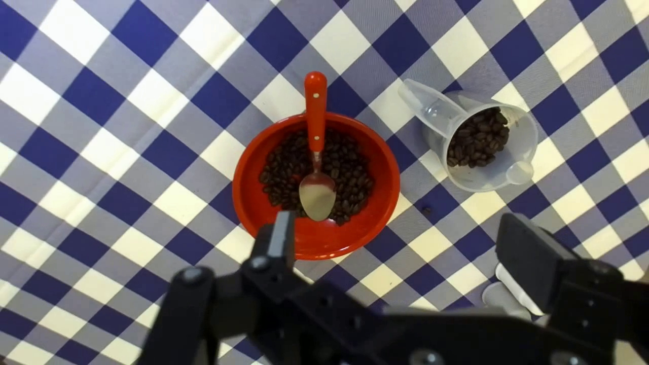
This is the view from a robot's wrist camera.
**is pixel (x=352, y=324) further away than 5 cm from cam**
Yes

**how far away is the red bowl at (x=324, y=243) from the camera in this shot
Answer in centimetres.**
Somewhere near 40.7 cm.

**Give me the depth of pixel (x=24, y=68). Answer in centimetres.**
Somewhere near 33.4 cm.

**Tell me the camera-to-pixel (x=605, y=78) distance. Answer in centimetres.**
It's 38.8 cm away.

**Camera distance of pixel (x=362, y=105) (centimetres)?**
37.9 cm.

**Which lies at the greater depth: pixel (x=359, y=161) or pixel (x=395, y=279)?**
I think pixel (x=395, y=279).

